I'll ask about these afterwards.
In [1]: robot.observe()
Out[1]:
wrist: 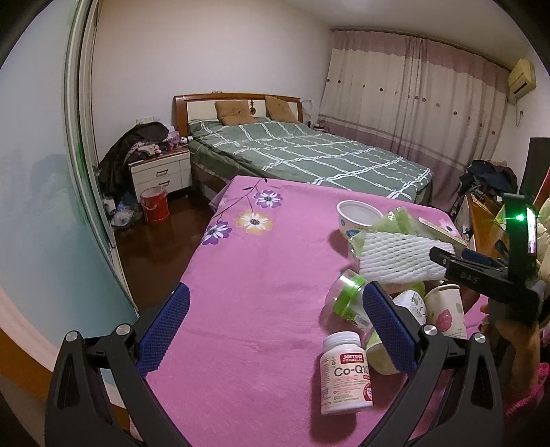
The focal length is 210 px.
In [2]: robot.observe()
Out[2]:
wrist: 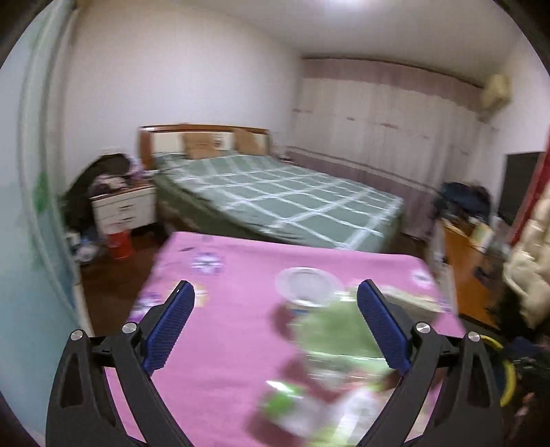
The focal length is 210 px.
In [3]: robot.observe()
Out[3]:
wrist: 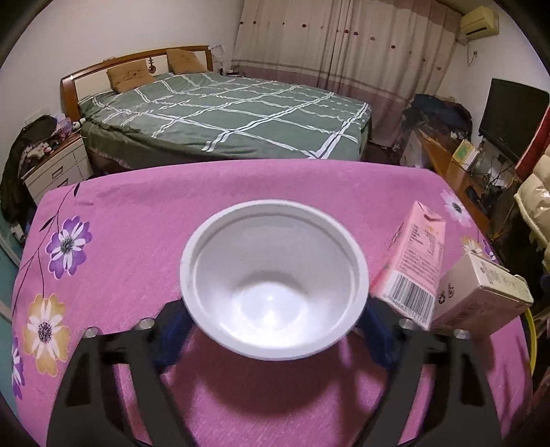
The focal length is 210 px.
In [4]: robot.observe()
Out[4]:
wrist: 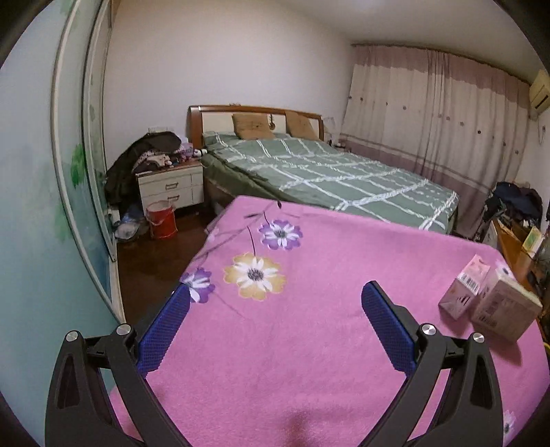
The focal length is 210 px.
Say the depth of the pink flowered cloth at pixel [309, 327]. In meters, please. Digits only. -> 0.18
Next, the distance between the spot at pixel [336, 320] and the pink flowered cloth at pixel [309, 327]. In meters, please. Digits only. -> 0.03
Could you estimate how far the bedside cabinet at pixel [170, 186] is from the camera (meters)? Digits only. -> 1.59
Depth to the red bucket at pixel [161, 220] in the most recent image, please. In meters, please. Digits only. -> 1.47
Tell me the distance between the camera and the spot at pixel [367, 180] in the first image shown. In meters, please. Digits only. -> 1.18
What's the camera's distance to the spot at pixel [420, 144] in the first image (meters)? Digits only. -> 2.27
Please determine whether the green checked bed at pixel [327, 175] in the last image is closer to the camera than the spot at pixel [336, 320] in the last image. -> No
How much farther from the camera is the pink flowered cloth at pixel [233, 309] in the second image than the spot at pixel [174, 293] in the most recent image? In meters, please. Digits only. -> 0.22
